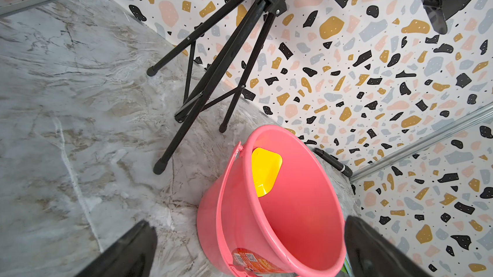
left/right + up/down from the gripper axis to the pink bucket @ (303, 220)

It's 9.7 centimeters to the right and 23.2 centimeters down in the gripper's frame.

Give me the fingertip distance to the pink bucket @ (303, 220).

Looks like 30.9 centimeters.

